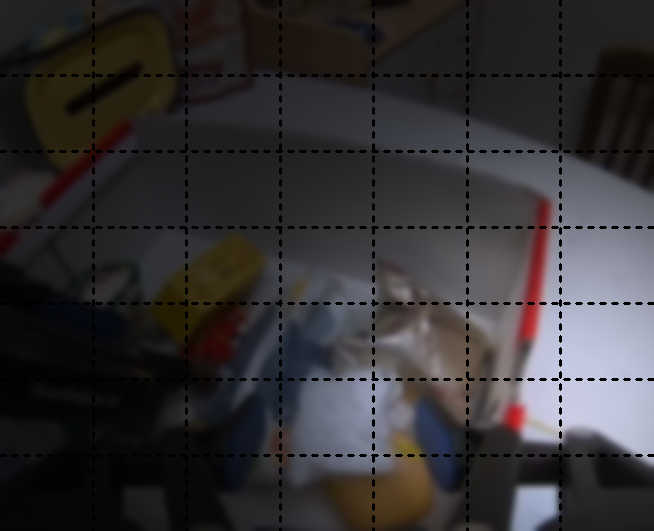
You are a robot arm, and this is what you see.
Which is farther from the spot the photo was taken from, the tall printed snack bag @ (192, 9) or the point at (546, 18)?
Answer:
The point at (546, 18) is more distant.
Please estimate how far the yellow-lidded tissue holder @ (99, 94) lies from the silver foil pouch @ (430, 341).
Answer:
approx 39.7 centimetres
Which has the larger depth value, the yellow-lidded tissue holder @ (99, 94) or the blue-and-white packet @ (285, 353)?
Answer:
My answer is the yellow-lidded tissue holder.
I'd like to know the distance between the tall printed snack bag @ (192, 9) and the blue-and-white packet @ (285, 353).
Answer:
Estimated: 42.2 centimetres.
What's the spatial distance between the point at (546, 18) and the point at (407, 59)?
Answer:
I get 49.4 centimetres.
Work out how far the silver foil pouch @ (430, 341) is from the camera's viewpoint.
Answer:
It's 20.4 centimetres away.
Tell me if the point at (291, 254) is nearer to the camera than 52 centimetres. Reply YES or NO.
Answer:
YES
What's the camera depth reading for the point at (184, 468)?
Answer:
The depth is 7.3 centimetres.
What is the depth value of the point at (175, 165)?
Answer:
Maybe 30.4 centimetres.
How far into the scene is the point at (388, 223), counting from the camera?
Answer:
I'd estimate 26.8 centimetres.
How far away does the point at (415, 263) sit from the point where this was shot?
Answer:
28.1 centimetres from the camera.
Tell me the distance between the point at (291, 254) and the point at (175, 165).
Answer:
roughly 10.6 centimetres
